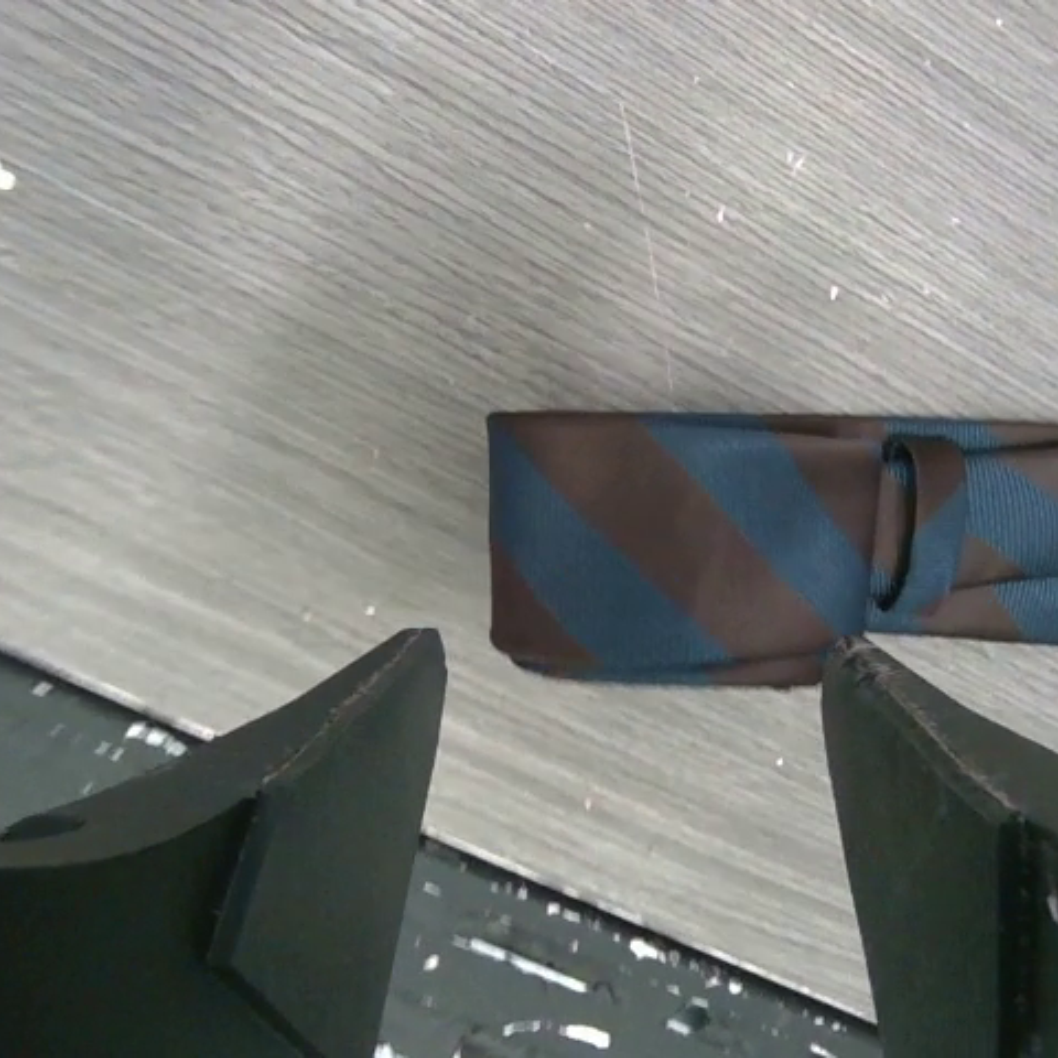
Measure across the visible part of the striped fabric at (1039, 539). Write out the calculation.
Real size ≈ 5.8 cm
Edges: (1038, 642), (1042, 426)
Size in the image = √((1042 − 1038)² + (642 − 426)²) = 216 px
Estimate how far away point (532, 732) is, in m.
0.25
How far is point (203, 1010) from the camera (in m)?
0.07
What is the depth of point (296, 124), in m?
0.22
